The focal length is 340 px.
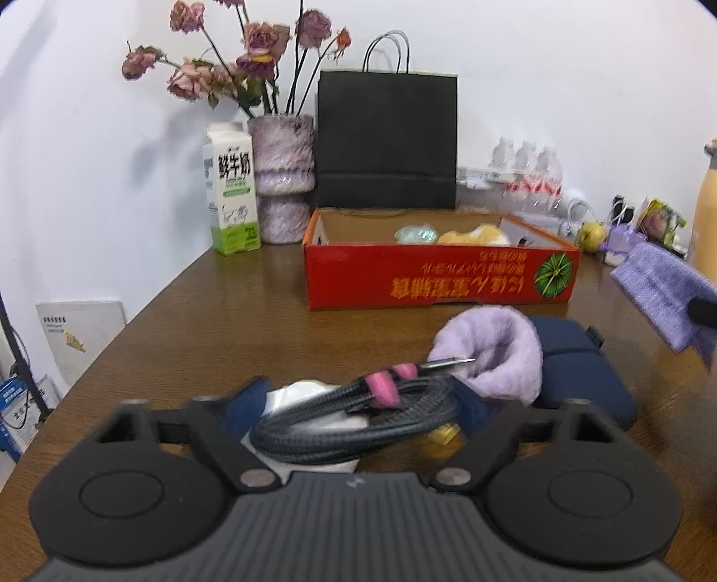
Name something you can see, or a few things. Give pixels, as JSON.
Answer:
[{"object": "coiled cable", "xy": [353, 421]}]

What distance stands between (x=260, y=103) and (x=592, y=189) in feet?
2.73

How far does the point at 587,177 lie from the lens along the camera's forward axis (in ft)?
2.26

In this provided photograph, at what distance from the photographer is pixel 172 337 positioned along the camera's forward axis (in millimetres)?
296

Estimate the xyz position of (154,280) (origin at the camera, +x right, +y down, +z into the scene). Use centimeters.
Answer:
(-51.1, -4.7, 73.9)

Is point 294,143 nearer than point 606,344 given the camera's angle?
No

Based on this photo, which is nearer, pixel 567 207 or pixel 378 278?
pixel 378 278

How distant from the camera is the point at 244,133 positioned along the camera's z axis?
1.698 ft

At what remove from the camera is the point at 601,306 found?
14.20 inches

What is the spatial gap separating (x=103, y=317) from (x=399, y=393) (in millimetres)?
957

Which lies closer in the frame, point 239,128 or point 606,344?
point 606,344

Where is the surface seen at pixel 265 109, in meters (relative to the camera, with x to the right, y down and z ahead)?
(-0.160, -0.333, 0.506)

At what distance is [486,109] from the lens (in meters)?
0.63

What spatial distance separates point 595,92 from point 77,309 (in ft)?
5.20

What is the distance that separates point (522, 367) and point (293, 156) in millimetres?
511

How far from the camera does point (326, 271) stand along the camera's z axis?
1.086ft

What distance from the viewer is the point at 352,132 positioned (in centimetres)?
54.2

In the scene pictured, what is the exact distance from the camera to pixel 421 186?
0.58 m
